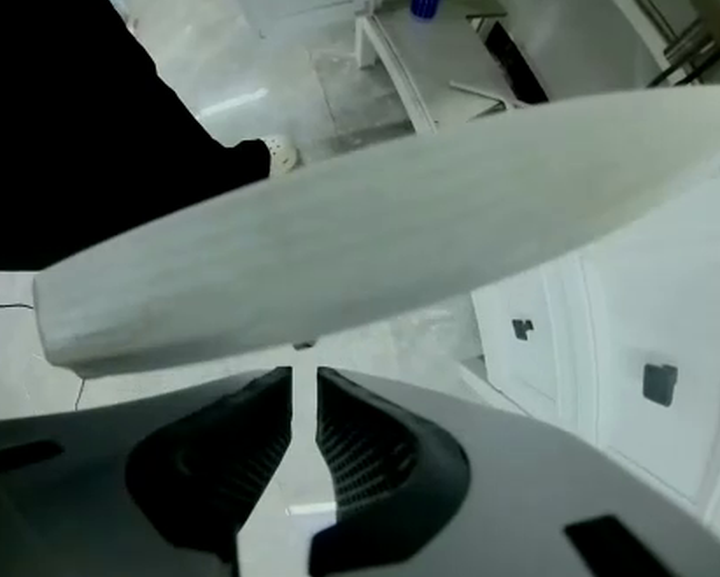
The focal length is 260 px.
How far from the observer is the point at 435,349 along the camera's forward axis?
0.723 metres

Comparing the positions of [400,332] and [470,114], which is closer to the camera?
[470,114]

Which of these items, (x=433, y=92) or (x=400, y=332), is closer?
(x=433, y=92)

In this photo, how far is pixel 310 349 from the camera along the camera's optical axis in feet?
2.339

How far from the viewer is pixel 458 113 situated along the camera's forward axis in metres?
0.463

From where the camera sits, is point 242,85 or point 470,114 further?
point 242,85

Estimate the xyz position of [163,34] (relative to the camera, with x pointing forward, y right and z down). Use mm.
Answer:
(595, -797, -1055)

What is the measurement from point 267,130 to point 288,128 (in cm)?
6.6

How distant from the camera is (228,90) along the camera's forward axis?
63.3 centimetres

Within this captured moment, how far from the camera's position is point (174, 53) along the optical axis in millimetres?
609

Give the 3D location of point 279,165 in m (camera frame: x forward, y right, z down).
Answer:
(0.638, -0.213, -0.330)

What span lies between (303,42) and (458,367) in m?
1.109

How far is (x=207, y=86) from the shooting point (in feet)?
2.063

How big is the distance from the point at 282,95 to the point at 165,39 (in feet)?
2.312

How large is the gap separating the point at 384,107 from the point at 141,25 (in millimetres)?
1280

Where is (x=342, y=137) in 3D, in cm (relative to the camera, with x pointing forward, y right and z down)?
(66.0, -3.8, -41.7)

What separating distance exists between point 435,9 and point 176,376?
1239mm

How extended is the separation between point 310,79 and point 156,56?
72.1cm

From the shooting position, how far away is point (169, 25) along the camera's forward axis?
59.2cm

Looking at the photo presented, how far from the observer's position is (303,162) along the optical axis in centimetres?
65.9

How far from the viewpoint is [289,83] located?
63.9cm
